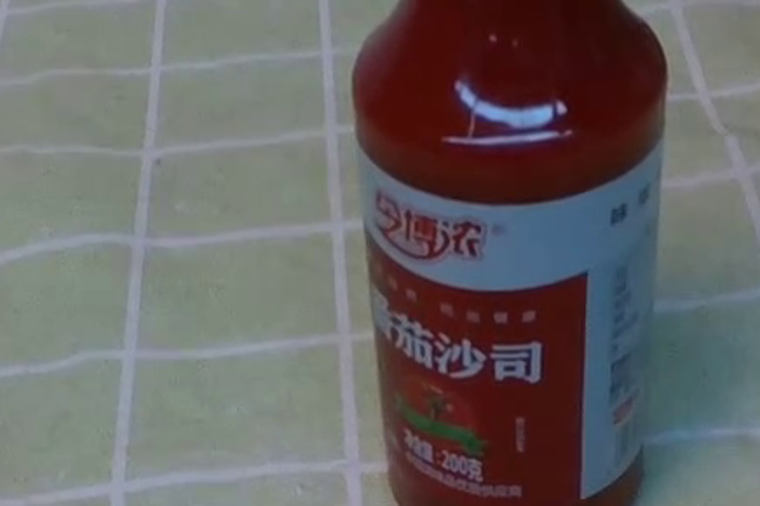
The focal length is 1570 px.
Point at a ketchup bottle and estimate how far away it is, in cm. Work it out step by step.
Position in the image: (509, 79)
Endpoints: (356, 124), (663, 124)
Size in the image = 663 − 356 = 307 px
Physical size ≈ 4.7 cm
Depth = focal length × physical size ÷ size in the image = 1570 × 4.7 ÷ 307 = 24.0 cm
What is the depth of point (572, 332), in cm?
25.4
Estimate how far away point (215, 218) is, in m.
0.38
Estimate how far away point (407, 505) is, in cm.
30.0
